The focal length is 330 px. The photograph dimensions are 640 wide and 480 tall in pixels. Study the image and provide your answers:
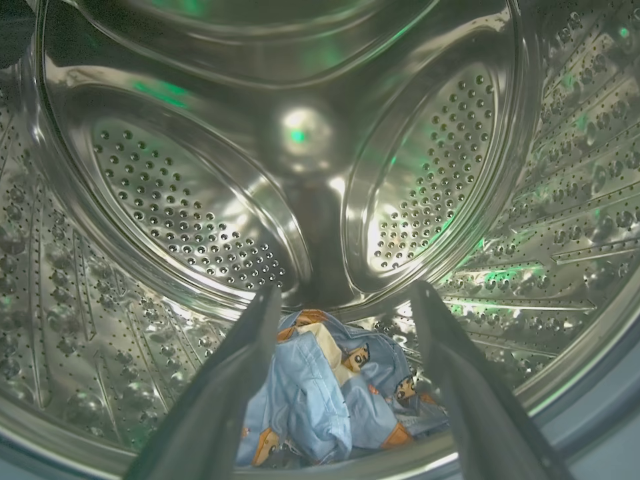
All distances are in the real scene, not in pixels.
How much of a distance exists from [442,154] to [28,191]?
416 mm

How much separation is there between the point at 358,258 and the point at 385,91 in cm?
20.2

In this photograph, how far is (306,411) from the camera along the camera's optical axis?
10.42 inches

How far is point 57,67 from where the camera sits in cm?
31.0

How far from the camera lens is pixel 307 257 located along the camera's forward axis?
0.422 m

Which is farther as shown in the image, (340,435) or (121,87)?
(121,87)

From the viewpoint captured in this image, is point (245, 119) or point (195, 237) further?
point (195, 237)

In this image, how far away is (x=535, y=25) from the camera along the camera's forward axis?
30.2cm

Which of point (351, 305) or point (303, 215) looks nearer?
point (303, 215)

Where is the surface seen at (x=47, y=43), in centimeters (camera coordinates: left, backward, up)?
(23.3, -29.9, 16.9)

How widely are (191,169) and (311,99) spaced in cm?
15.3

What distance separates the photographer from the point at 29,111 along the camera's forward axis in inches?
12.10

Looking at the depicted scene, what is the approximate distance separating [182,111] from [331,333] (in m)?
0.272

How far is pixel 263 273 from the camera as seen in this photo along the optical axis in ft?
1.416

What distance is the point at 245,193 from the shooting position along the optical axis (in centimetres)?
38.2

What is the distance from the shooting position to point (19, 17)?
273mm

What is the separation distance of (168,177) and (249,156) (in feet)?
0.317

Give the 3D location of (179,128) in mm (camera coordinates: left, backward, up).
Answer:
(145, -358, 115)

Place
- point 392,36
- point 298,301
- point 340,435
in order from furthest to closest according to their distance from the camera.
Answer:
point 298,301
point 392,36
point 340,435

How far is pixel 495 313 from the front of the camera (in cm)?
33.4

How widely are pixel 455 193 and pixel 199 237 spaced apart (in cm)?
32.6

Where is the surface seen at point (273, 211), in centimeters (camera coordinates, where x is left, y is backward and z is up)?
(5.3, -39.0, 3.3)

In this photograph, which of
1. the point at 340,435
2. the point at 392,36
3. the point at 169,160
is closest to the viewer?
the point at 340,435
